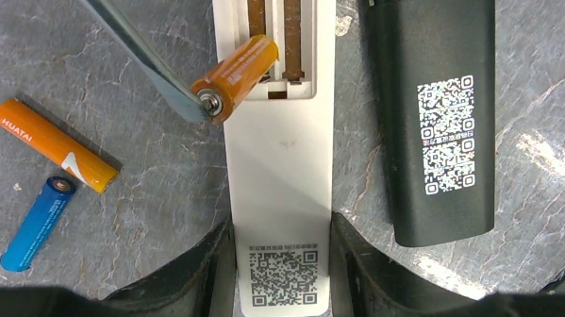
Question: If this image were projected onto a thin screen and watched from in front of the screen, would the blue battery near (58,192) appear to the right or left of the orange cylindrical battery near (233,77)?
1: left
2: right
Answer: 1

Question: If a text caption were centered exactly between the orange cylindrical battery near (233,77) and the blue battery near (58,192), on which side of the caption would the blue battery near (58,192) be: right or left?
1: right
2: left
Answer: 2

